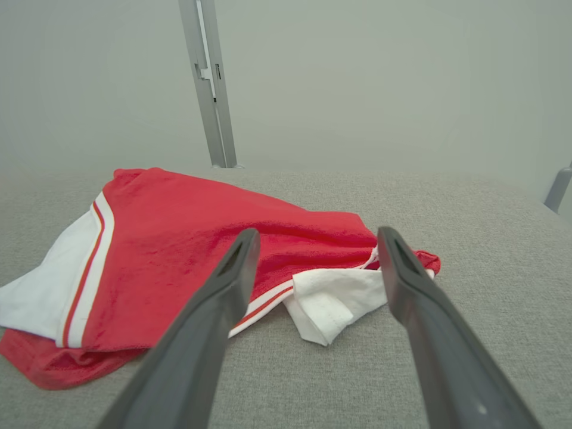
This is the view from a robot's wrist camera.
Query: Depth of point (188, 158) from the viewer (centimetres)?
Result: 87.1 cm
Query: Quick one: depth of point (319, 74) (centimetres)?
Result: 71.9 cm
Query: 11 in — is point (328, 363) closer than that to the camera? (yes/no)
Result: yes
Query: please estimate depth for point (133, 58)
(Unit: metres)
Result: 0.745 m
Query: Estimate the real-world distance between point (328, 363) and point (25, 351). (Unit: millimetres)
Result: 216 mm
